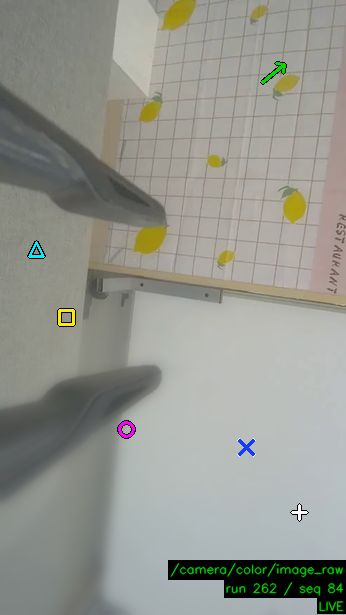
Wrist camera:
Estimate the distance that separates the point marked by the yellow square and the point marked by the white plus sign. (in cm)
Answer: 93.4
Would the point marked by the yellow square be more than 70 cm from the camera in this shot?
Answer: No
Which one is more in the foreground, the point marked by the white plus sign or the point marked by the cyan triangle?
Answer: point marked by the cyan triangle
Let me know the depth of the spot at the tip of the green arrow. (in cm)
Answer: 77.2
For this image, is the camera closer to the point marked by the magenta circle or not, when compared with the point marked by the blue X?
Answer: No
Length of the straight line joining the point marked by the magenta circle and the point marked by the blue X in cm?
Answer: 40.2
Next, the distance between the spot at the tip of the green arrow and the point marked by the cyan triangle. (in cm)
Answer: 77.2
